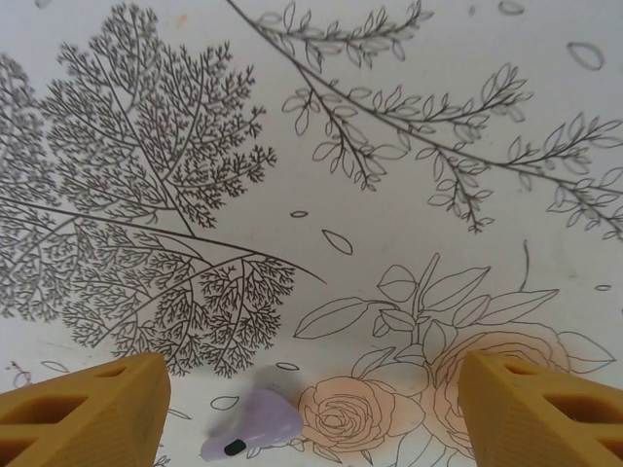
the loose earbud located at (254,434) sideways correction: 0.6 in to the left
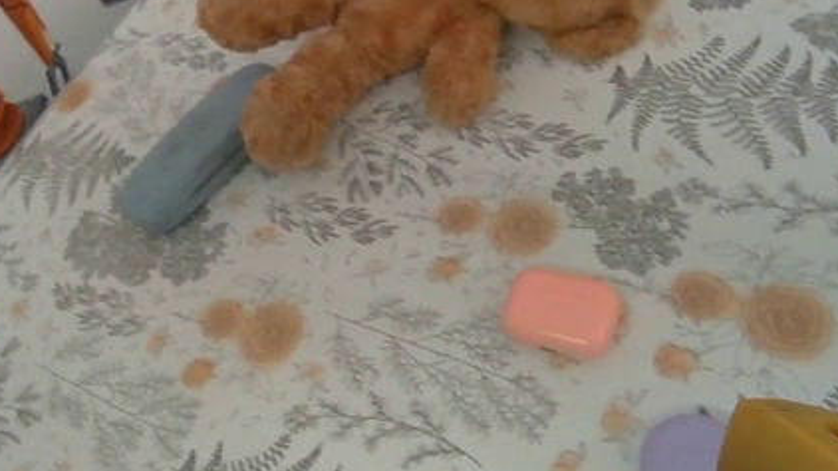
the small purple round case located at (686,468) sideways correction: 6.5 in to the right
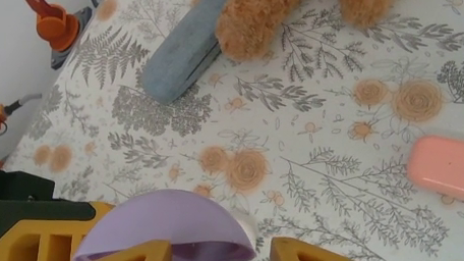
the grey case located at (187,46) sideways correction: 1.4 in to the left
